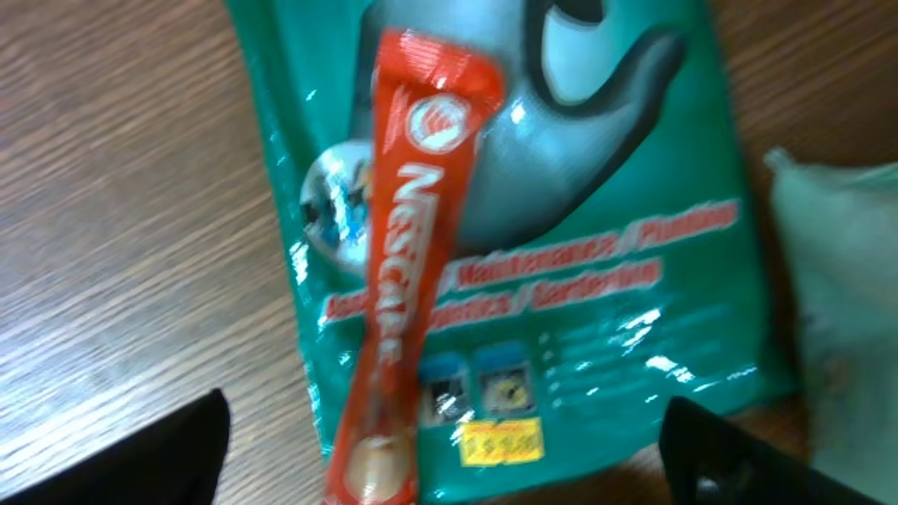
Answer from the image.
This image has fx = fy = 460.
Robot: what's my move to the red sachet at (x=409, y=253) in my own frame, on all axes? Measure in millimeters. Answer in a sentence.
Go 10 mm to the left, 20 mm up and 39 mm forward.
By how much should the gripper move forward to bring its tips level with the teal packet at (x=618, y=282)? Measure in millimeters. Tell me briefly.
44 mm from the fingertips.
Give the two-axis move, ignoring depth, that centers the gripper on the teal packet at (x=618, y=282). Measure in millimeters. Answer in a sentence.
Shift 50 mm to the right and 8 mm up.
